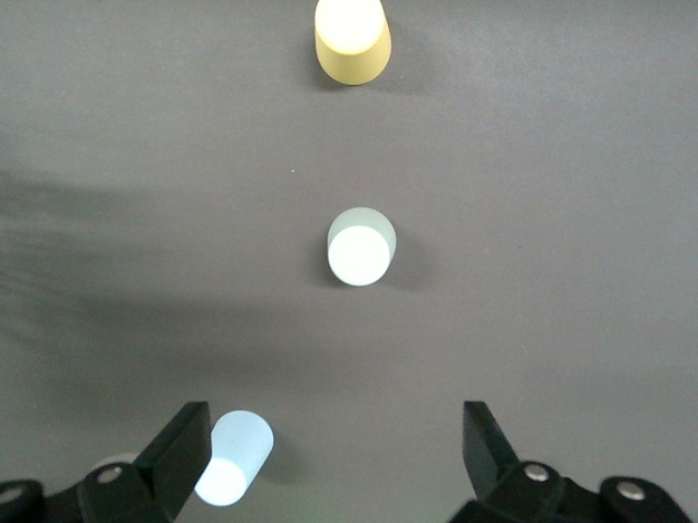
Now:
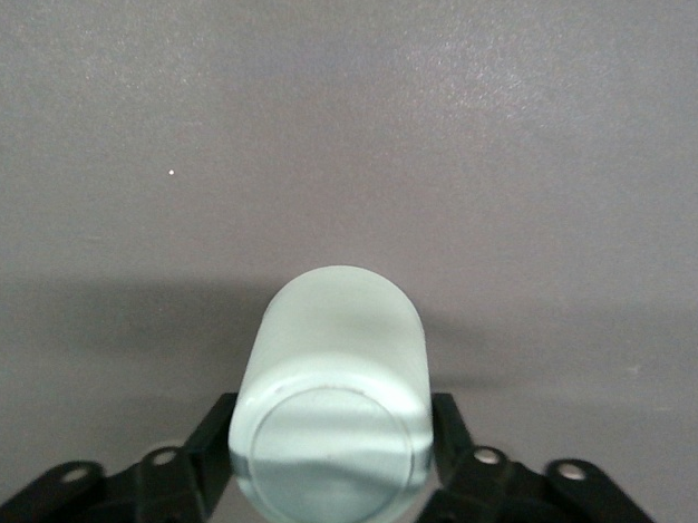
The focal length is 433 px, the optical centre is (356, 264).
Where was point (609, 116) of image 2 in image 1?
[466, 144]
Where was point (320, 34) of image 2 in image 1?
[349, 115]
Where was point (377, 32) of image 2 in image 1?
[371, 114]
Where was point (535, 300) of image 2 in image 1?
[440, 220]
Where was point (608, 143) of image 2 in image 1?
[466, 154]
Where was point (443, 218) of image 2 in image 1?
[400, 187]
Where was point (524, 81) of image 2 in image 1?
[430, 131]
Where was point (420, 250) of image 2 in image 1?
[391, 200]
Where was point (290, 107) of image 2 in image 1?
[337, 144]
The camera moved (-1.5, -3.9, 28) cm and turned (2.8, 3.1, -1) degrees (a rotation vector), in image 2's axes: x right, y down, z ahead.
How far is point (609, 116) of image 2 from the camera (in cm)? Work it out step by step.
Same point in image 1: (466, 144)
Lens distortion: small
Without the rotation = (466, 144) rotated by (-2.8, -3.1, 1) degrees = (442, 169)
Shift in x = 442 - 609 = -167 px
Pixels from centre = 442 - 356 = 86 px
Depth = (focal length × move right - pixels from centre × move ahead) / shift = (433 × (-1.5) - 86 × 28) / (-167) = (-649.5 - 2408) / (-167) = -3057.5 / (-167) = 18.3 cm
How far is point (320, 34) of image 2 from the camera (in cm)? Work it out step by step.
Same point in image 1: (349, 115)
Lens distortion: small
Without the rotation = (349, 115) rotated by (-2.8, -3.1, 1) degrees = (328, 138)
Shift in y = 138 - 34 = 104 px
Pixels from centre = 138 - 264 = -126 px
Depth = (focal length × move down - pixels from centre × move ahead) / shift = (433 × (-3.9) - (-126) × 28) / 104 = (-1688.7 - (-3528)) / 104 = 1839.3 / 104 = 17.7 cm
